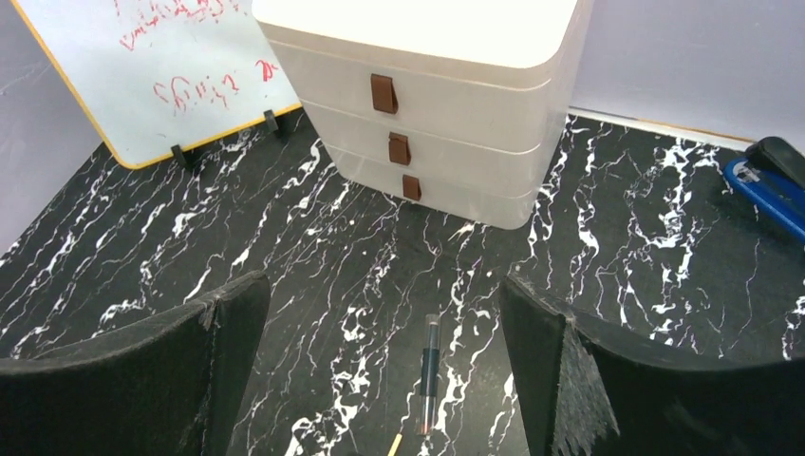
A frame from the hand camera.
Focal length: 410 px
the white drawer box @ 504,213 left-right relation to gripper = right
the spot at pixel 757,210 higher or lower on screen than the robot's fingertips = higher
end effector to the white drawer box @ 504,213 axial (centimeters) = 23.3
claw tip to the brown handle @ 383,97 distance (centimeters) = 25.3
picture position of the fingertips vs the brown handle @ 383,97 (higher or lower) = lower
